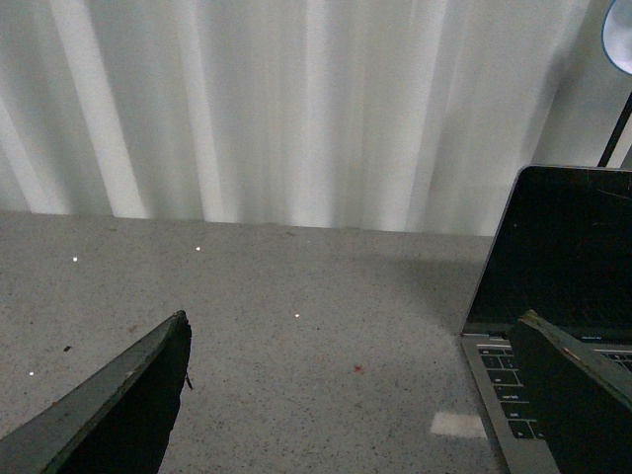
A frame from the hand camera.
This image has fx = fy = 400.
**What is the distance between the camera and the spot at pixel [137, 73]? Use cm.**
approx. 54.3 cm

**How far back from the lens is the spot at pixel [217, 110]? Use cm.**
approx. 55.0 cm

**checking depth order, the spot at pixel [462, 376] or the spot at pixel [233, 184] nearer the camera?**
the spot at pixel [462, 376]

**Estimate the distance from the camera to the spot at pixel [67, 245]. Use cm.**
approx. 57.2 cm

